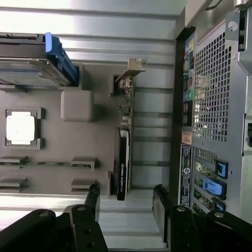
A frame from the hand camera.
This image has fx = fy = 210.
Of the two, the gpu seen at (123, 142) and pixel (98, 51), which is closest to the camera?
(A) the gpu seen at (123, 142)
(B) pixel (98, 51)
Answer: (A) the gpu seen at (123, 142)
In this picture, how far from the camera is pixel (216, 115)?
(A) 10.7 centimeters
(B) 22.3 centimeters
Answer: (B) 22.3 centimeters
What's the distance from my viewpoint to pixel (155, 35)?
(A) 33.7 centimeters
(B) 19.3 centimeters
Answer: (A) 33.7 centimeters
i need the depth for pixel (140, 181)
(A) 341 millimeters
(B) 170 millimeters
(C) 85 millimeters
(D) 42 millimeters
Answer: (A) 341 millimeters
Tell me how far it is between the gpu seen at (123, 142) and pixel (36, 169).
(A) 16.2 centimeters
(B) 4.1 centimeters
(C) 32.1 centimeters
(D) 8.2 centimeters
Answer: (A) 16.2 centimeters
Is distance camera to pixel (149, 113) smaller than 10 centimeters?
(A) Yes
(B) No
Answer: (B) No
